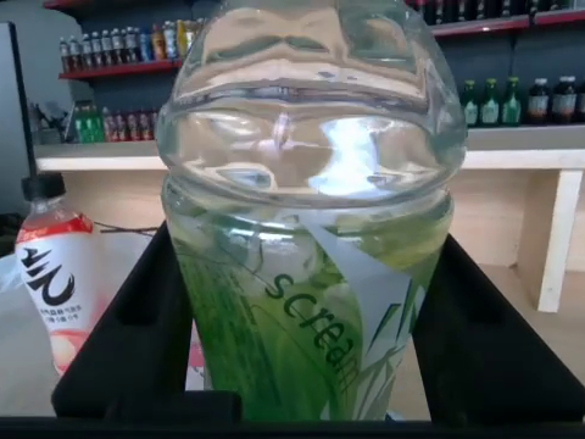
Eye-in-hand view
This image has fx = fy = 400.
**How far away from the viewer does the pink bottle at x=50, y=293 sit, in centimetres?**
around 29.6 cm

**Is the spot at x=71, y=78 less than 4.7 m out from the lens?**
yes

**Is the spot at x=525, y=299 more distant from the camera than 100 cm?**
no

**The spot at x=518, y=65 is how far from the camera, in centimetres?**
around 172.3 cm

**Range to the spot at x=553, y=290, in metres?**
around 0.437 m

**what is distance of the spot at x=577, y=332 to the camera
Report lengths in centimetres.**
around 41.3 cm

